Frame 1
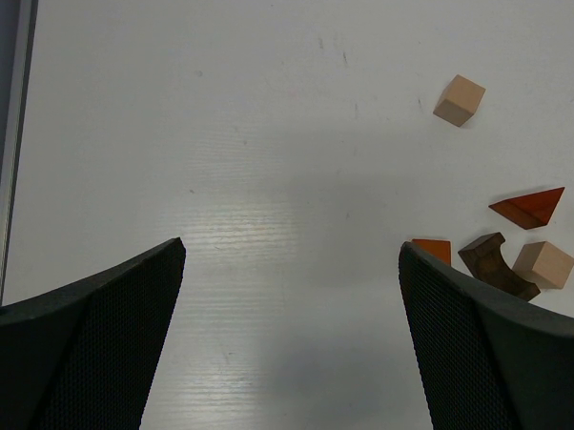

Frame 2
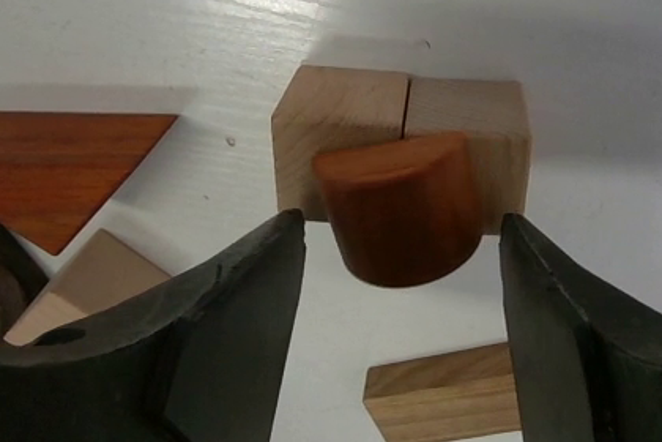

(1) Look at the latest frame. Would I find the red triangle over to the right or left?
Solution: left
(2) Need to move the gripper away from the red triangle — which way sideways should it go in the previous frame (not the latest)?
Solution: left
